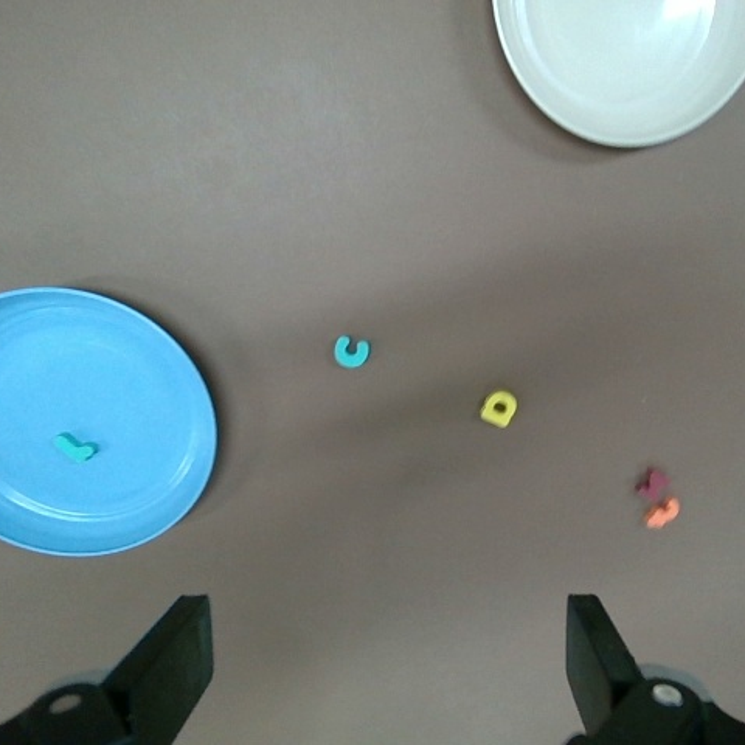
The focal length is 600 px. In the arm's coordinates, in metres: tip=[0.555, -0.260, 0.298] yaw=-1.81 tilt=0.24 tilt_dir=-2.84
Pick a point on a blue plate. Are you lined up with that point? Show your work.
Blue plate: at (73, 422)
Spot straight below the gripper: (362, 347)
Gap right in the image ≈ -0.211 m
Gap up in the image ≈ -0.043 m
Image right, in the arm's axes = (cos(yaw), sin(yaw)) = (cos(-1.81), sin(-1.81)) = (-0.237, -0.972)
Image up, in the arm's axes = (-sin(yaw), cos(yaw)) = (0.972, -0.237)
Move = gap right · image right + gap up · image up = -0.211 · (-0.237, -0.972) + (-0.043) · (0.972, -0.237) = (0.008, 0.215) m
Goal = tip + move = (0.555, -0.260) + (0.008, 0.215) = (0.563, -0.045) m
Length of the move = √(0.008² + 0.215²) = 0.215 m
Lined up (within 0.02 m)? 0.215 ≥ 0.02, so no
